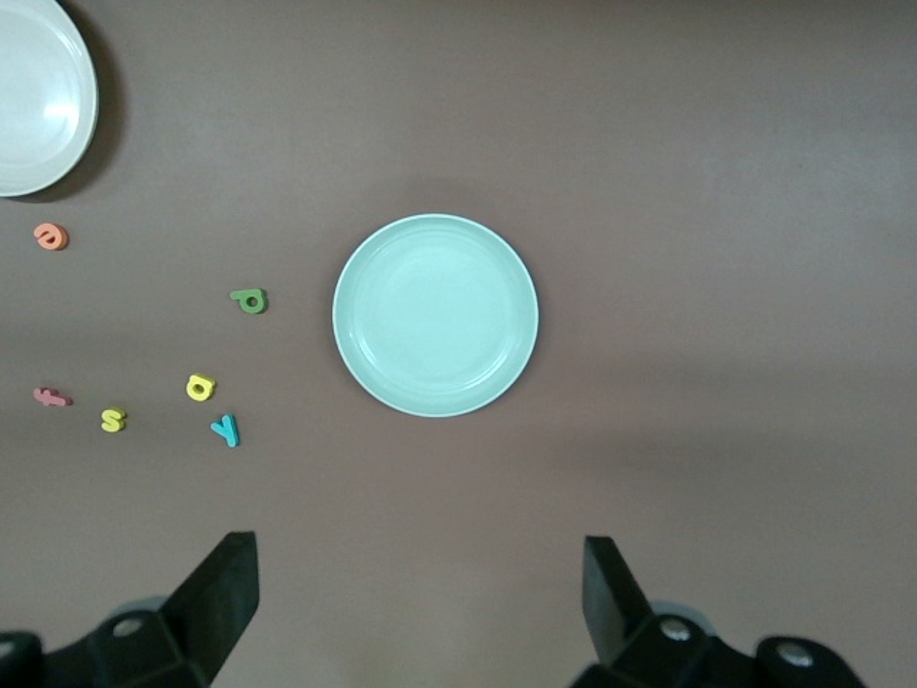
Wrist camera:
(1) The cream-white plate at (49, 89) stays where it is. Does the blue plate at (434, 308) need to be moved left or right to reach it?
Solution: Left.
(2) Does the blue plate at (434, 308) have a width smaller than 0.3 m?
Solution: Yep.
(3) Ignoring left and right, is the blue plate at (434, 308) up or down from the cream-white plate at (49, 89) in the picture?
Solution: Down.
